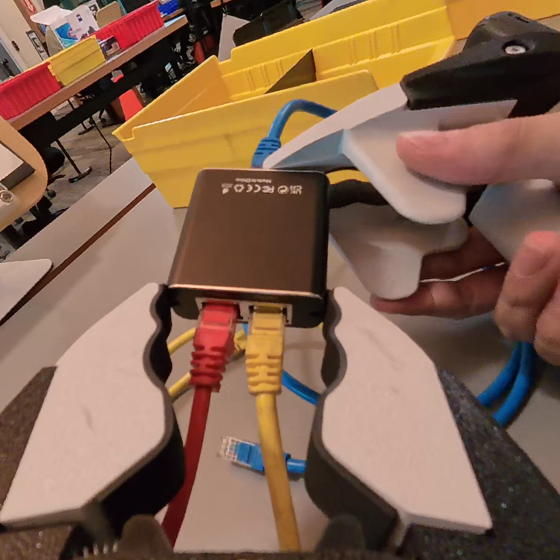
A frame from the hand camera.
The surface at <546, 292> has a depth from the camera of 14 centimetres.
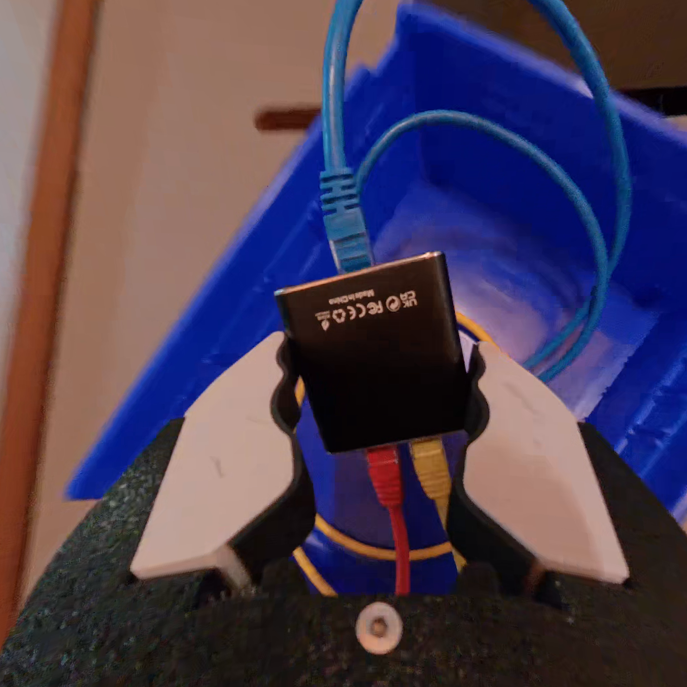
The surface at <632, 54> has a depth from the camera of 25 centimetres.
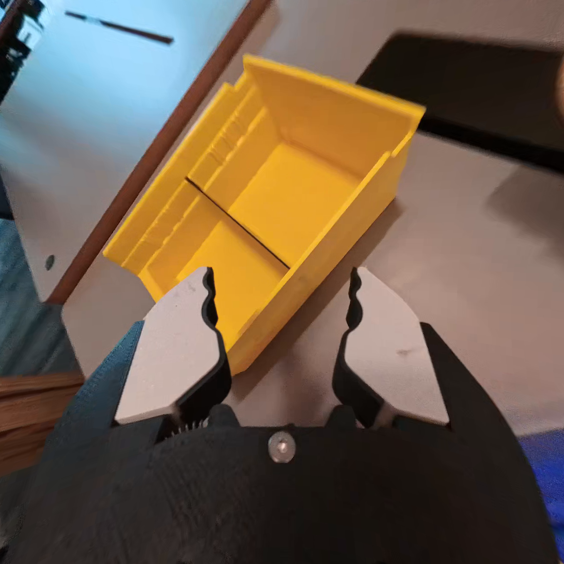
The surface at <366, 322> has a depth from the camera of 9 centimetres.
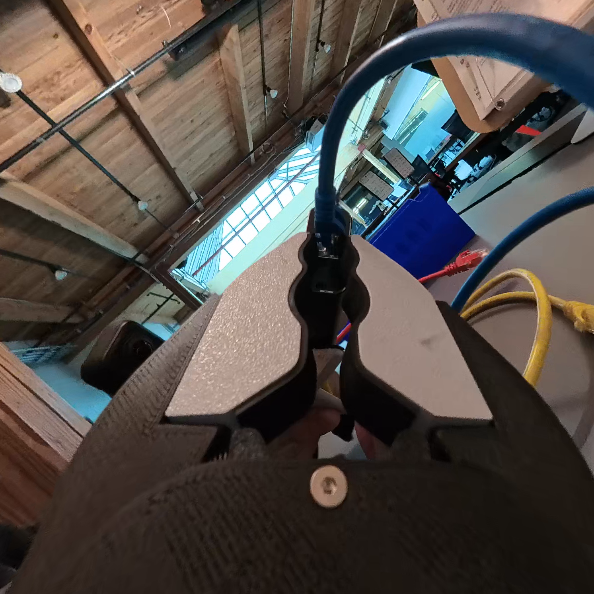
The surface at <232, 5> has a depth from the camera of 261 centimetres.
